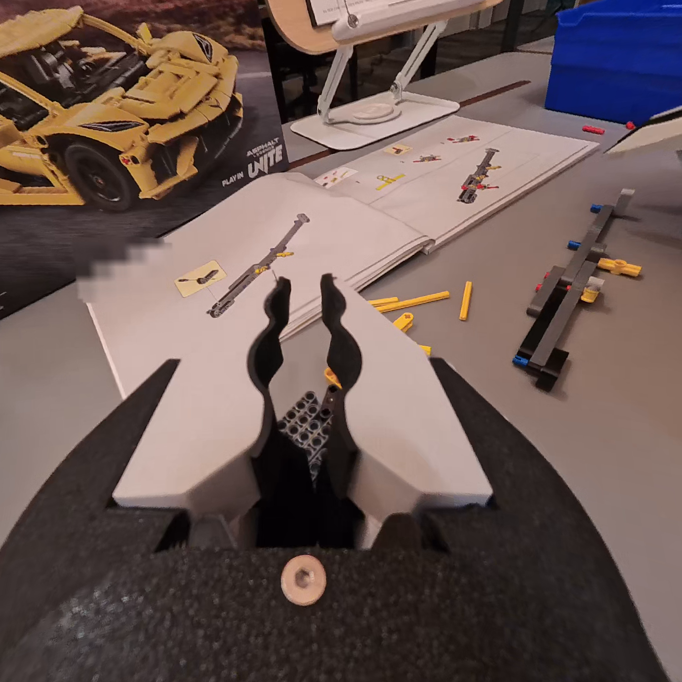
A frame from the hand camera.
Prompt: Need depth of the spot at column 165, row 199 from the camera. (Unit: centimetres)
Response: 35.7

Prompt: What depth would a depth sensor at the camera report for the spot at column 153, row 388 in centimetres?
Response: 8.3

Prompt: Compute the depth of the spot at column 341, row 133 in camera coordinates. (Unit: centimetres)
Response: 52.0

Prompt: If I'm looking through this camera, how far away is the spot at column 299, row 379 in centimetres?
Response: 23.6

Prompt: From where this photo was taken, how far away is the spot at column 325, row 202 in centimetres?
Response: 35.2

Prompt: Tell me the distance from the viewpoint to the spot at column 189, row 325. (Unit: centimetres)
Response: 27.5

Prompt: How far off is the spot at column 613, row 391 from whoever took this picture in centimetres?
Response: 21.6

